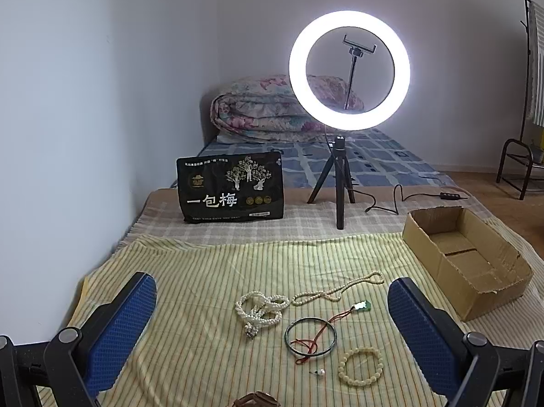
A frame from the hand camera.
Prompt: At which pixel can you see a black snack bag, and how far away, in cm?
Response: column 230, row 188, 61.9 centimetres

